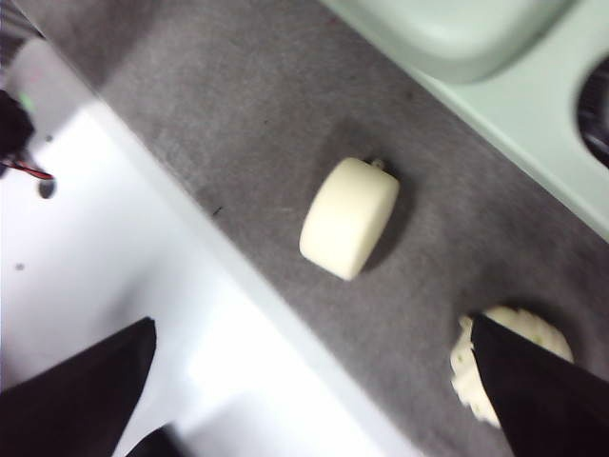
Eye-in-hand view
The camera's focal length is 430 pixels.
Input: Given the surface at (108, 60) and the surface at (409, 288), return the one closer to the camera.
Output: The surface at (409, 288), by the look of it.
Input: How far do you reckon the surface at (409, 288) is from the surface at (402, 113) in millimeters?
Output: About 100 mm apart.
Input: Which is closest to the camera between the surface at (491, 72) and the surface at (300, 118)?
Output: That's the surface at (491, 72).
